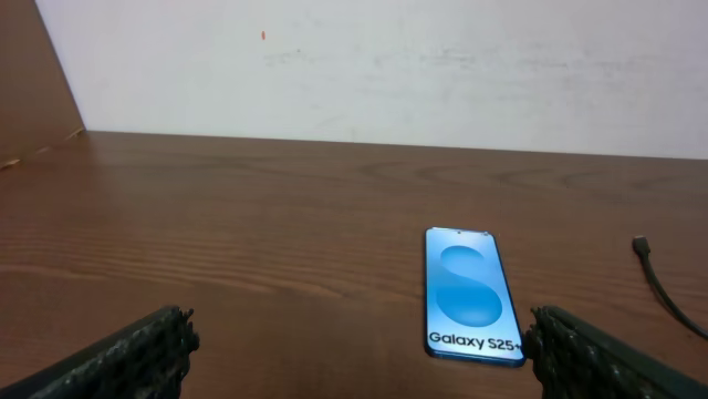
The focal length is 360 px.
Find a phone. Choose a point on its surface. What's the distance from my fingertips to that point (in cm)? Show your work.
Where the fingertips would meet: at (352, 327), depth ≈ 9.5 cm
Phone: at (472, 333), depth ≈ 27.8 cm
Ahead = object depth − fingertip depth = 27.8 − 9.5 = 18.3 cm
Right of the fingertips ≈ 9.1 cm
Down from the fingertips ≈ 7.0 cm
Total distance = √(ahead² + right² + down²) = √(18.3² + 9.1² + 7.0²) = 21.6 cm
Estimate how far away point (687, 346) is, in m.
0.281
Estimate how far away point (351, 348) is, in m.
0.275
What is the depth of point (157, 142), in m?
0.609
